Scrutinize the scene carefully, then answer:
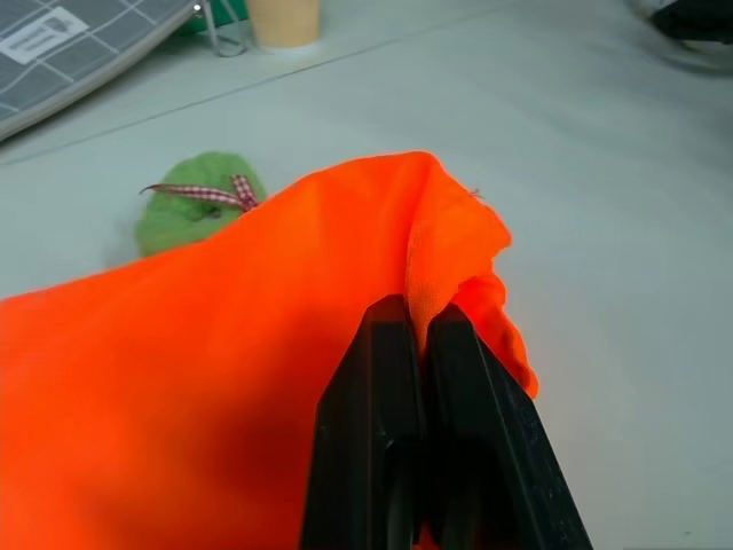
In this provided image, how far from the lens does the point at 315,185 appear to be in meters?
0.146

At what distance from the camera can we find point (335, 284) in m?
0.132

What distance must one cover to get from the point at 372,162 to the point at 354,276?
0.130 ft

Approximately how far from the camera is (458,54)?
357 millimetres

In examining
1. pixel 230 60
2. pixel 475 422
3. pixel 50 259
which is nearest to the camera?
pixel 475 422

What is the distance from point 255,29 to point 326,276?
30.4 cm

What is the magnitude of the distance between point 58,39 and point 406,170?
29.1cm

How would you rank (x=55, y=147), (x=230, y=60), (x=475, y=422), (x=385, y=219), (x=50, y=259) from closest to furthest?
1. (x=475, y=422)
2. (x=385, y=219)
3. (x=50, y=259)
4. (x=55, y=147)
5. (x=230, y=60)

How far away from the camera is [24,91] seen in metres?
0.271

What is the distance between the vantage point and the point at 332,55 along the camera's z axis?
1.163 ft

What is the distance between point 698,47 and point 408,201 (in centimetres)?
39.7

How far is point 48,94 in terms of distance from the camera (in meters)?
0.273

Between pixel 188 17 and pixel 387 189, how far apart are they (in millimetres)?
295

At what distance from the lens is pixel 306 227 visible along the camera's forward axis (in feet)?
0.464

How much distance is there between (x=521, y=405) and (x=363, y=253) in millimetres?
72

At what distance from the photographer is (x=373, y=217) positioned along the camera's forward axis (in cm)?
13.1

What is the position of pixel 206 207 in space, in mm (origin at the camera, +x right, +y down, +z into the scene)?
(-68, -31, 198)

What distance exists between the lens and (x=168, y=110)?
0.289 meters

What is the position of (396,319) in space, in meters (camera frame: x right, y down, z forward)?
(0.006, 0.007, 0.076)

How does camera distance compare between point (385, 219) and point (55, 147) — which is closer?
point (385, 219)

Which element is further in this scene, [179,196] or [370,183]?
[179,196]

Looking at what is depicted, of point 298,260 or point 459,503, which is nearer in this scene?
point 459,503

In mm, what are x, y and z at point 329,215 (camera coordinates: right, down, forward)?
(-10, -19, 139)
